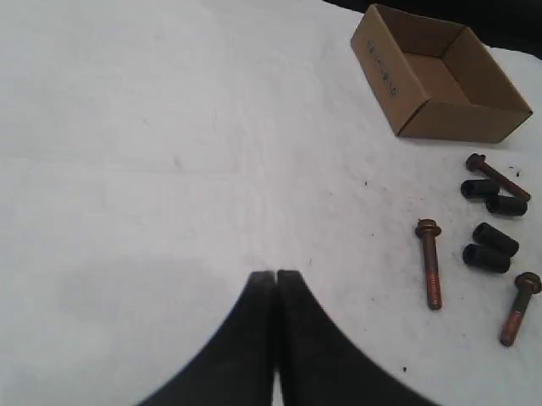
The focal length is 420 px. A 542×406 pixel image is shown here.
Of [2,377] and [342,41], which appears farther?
[342,41]

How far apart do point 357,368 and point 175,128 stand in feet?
0.995

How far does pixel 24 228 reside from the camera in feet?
0.823

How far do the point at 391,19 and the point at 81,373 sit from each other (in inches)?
17.92

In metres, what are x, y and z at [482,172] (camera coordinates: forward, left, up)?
(0.440, -0.220, 0.013)

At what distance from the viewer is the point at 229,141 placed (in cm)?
35.7

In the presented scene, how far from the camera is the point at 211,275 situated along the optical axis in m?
0.270

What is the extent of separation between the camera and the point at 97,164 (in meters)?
0.295

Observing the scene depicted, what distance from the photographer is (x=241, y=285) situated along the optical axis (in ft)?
0.896

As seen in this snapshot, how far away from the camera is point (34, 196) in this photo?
0.264 metres

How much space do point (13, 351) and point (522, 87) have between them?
64.7cm

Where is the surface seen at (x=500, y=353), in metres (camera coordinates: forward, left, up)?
(0.314, -0.170, -0.126)

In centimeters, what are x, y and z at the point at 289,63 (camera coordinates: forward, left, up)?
(43.3, -1.8, 12.6)

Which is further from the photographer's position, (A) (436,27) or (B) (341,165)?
(A) (436,27)

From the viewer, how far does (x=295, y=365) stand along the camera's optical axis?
0.239ft

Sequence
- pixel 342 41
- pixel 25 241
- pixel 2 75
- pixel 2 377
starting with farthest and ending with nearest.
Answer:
pixel 342 41 → pixel 2 75 → pixel 25 241 → pixel 2 377

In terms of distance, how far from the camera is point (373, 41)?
467mm

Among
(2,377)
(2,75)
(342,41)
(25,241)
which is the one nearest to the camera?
(2,377)

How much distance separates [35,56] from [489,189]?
420 millimetres

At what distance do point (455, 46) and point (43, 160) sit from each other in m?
0.493

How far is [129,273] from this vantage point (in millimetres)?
253

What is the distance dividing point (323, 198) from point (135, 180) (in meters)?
0.146

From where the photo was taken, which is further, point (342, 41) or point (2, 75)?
point (342, 41)
